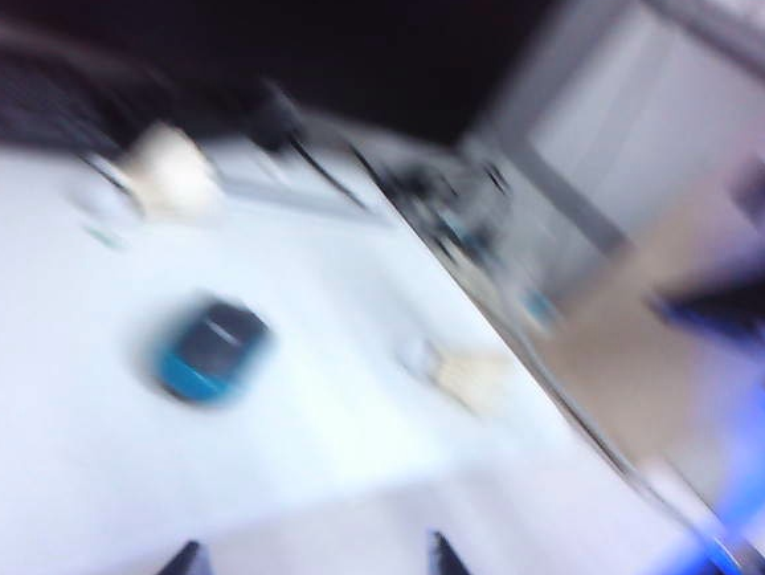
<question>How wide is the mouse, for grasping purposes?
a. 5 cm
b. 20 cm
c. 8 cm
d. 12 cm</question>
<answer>a.</answer>
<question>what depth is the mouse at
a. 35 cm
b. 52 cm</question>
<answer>a.</answer>
